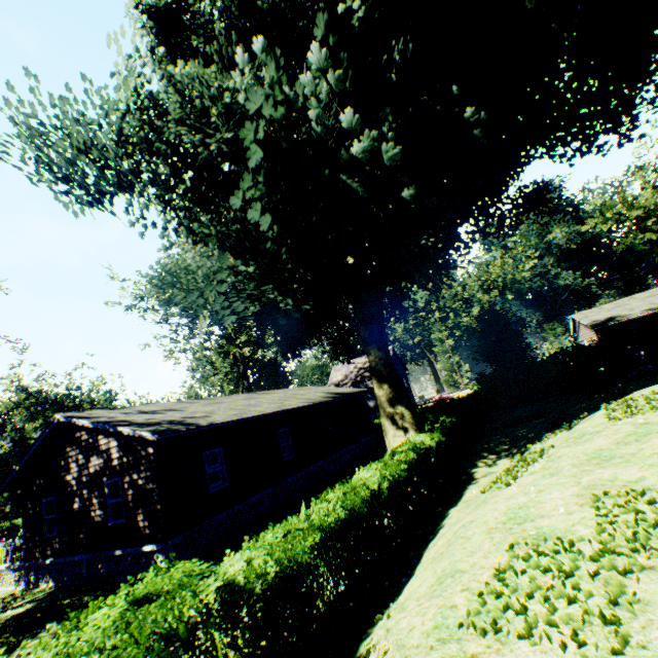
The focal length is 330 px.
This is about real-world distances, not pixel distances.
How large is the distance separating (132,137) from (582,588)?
15299mm

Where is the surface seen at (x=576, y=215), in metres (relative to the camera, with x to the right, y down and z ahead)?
(57.31, -26.33, 76.25)

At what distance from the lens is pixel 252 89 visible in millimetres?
7082

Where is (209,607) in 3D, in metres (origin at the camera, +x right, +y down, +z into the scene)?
(-1.66, 3.84, 4.55)

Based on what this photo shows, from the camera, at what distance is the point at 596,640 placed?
8.78ft

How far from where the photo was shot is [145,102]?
10617mm

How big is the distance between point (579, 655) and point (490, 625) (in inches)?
32.3

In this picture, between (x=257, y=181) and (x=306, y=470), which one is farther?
(x=306, y=470)

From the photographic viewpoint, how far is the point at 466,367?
75.1 metres

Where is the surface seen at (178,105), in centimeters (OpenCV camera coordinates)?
(-403, -598, 880)

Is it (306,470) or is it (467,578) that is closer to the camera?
(467,578)

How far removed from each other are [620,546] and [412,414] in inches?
515

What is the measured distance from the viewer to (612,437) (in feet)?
20.0

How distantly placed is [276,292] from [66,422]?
11.6 metres

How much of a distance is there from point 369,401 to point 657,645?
4202cm

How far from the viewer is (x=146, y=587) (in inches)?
170

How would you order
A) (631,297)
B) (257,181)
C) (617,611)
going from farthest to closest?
(631,297) > (257,181) > (617,611)

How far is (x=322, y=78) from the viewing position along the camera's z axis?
8.41m

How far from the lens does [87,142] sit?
10023 millimetres

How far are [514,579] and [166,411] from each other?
15136mm

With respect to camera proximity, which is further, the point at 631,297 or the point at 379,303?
the point at 631,297

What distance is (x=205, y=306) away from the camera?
1642 cm

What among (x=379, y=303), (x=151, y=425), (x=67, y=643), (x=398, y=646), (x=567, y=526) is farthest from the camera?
(x=379, y=303)
